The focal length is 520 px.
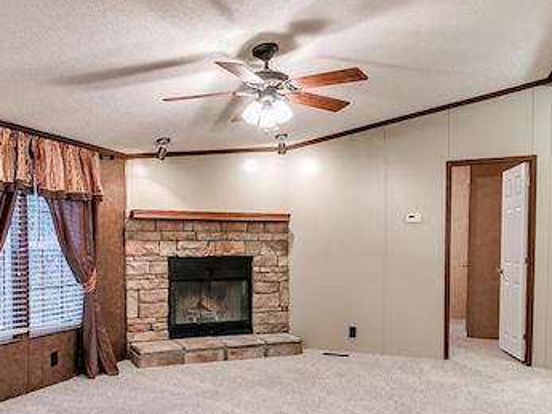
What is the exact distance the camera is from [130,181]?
568 centimetres

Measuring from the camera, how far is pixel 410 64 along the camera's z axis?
3.90 metres

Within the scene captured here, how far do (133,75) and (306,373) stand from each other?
3091mm

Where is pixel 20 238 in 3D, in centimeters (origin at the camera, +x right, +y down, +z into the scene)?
(-220, 27, 425)

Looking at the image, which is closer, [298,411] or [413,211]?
[298,411]

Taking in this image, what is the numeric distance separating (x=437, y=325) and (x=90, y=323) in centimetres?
350

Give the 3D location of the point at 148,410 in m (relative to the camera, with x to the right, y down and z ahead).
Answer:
(-0.96, 1.53, 3.74)

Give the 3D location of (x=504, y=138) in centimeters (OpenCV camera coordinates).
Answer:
(212, -62, 540)

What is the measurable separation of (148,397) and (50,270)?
1.51m

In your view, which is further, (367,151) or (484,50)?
(367,151)

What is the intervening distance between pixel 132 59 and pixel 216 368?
3100 mm

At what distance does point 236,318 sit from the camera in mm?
6031

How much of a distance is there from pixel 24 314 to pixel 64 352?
0.62 metres

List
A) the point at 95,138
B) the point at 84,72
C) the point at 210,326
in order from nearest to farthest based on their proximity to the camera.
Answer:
1. the point at 84,72
2. the point at 95,138
3. the point at 210,326

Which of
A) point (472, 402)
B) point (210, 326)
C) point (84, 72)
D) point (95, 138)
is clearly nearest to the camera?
point (84, 72)

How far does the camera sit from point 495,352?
5.93 metres

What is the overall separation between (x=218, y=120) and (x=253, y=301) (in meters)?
2.31

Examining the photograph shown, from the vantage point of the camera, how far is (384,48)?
3.49 metres

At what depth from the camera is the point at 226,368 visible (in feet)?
16.5

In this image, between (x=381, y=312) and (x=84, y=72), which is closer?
(x=84, y=72)

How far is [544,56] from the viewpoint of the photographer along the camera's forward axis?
168 inches

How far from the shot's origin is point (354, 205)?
19.7 feet

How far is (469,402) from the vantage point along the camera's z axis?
4.14 metres
